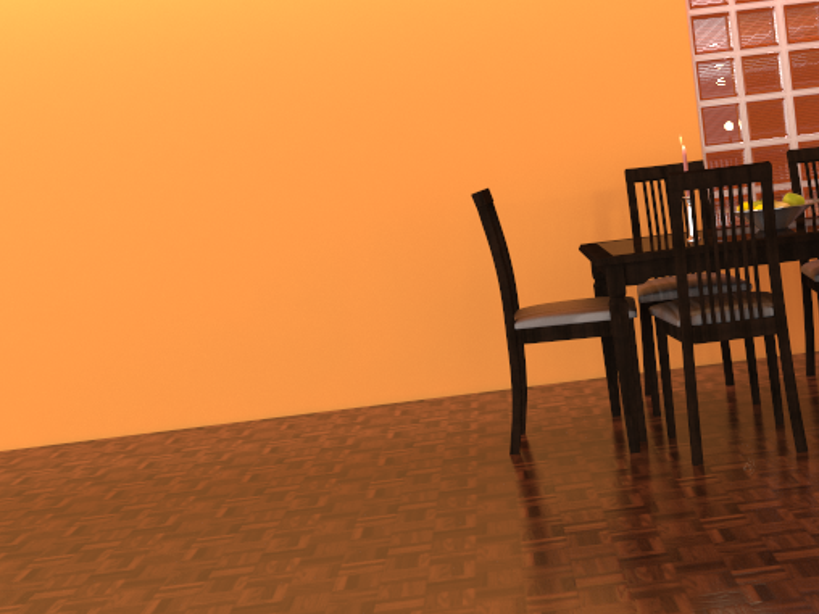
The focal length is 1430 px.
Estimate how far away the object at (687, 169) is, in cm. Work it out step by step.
Endpoints: (681, 135), (687, 231)
True span: about 29.1 cm
Span in pixels = sqrt((687 - 681)^2 + (231 - 135)^2) = 96 px
Distance from the camera = focal length * true span / span in pixels = 1430 * 29.1 / 96 = 433.5 cm
